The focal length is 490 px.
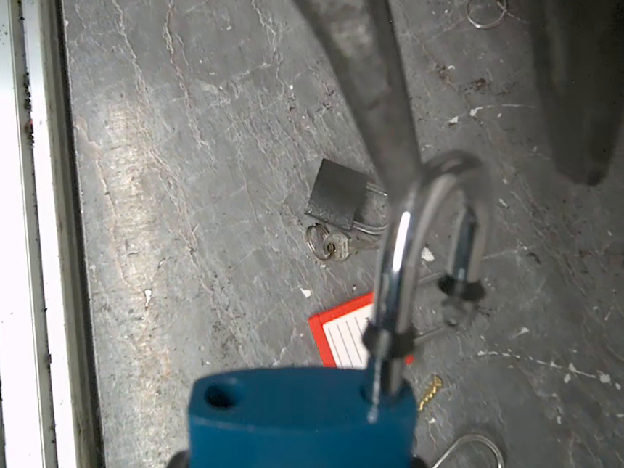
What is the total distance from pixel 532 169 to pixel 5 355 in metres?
0.318

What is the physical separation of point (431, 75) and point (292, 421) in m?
0.250

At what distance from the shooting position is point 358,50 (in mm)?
68

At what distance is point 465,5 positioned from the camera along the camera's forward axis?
292 millimetres

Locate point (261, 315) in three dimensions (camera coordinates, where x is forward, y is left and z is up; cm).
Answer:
(28.0, 2.9, -4.2)

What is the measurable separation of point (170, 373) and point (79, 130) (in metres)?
0.145

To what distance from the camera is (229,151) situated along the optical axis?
28.6cm

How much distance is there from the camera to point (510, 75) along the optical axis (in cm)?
28.9

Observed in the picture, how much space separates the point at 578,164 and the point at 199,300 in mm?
232

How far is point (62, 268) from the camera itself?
28.3cm

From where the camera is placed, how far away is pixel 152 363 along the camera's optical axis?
0.916 feet

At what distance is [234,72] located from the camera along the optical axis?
11.40 inches

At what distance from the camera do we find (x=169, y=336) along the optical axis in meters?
0.280

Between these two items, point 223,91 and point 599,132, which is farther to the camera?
point 223,91

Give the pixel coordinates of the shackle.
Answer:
(400,247)

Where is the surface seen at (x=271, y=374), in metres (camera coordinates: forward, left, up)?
(0.089, 0.007, -0.023)

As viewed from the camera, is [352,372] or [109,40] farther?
[109,40]
